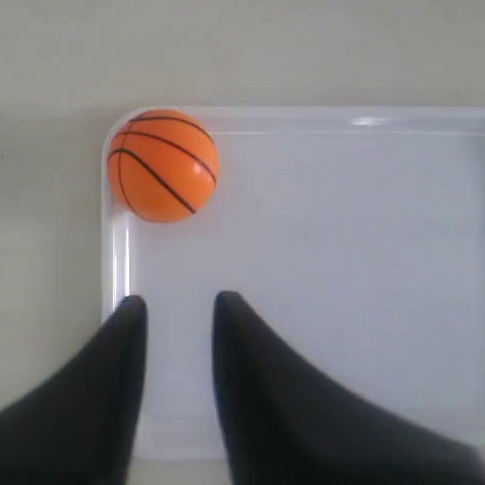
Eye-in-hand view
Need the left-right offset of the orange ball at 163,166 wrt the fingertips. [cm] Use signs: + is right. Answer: -1.0
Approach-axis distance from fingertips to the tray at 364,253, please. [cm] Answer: 17.5
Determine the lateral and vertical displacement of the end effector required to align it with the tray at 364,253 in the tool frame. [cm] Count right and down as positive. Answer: (11.0, 5.3)
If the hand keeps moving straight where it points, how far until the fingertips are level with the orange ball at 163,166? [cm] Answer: 13.3
